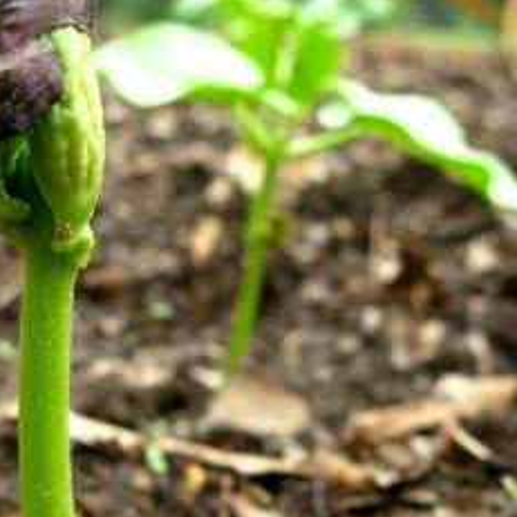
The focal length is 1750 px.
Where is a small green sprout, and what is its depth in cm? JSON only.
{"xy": [289, 97], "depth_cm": 46.1}
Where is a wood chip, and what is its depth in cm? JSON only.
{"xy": [437, 408], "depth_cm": 44.3}
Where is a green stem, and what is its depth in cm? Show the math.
Position in the image: (254, 265)
Edge pixels: (229, 374), (274, 153)
Size in pixels = √((274 - 229)² + (374 - 153)²) = 226 px
Real size ≈ 5.8 cm
Distance = focal length × real size / size in pixels = 1750 × 5.8 / 226 = 44.9 cm
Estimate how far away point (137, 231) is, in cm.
61.5
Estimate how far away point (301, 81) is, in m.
0.46
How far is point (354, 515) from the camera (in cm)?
39.1
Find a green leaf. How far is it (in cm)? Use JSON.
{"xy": [430, 142], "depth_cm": 38.7}
